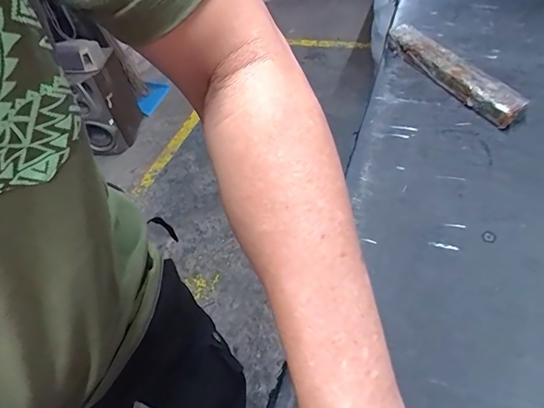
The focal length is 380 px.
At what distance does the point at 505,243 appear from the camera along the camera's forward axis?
39.4cm

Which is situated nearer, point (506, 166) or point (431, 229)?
point (431, 229)

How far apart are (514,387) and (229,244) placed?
4.194ft

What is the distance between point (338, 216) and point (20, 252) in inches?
7.29

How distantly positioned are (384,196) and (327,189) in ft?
0.852

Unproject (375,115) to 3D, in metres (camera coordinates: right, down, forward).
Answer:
(0.147, -0.125, 0.540)

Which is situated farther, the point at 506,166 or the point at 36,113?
the point at 506,166

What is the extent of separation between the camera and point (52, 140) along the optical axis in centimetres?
21.3

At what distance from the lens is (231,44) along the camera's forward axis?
0.671 ft

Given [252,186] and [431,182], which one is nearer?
[252,186]

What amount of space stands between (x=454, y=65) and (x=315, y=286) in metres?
0.503

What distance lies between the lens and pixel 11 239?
8.52 inches

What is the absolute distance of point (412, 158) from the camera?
1.575 feet

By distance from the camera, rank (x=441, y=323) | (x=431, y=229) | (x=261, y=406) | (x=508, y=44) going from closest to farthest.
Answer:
(x=441, y=323) < (x=431, y=229) < (x=508, y=44) < (x=261, y=406)

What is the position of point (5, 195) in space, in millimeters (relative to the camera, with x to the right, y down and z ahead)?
(-145, -4, 207)

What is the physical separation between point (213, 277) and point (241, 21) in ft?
4.225

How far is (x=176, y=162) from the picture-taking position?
1904 millimetres

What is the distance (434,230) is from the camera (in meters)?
0.412

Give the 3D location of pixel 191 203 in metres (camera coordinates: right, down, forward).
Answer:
(-0.351, -0.004, 1.660)

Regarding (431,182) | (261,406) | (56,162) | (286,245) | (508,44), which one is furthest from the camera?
(261,406)

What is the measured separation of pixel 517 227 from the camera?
406 mm

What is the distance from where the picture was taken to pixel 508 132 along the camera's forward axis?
49.8 centimetres

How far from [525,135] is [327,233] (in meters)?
0.425
